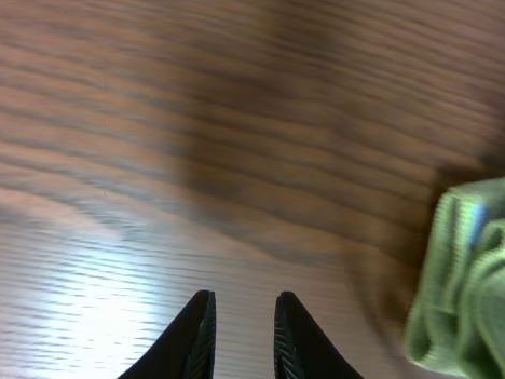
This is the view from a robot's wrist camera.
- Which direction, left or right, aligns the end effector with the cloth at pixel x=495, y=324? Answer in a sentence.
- Compared with the jaws, the cloth at pixel x=495, y=324 is off to the right.
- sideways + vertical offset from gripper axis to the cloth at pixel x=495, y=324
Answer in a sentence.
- The in-plane displacement from the gripper axis to the cloth at pixel x=495, y=324 amounts to 12.3 cm to the right and 6.2 cm down.
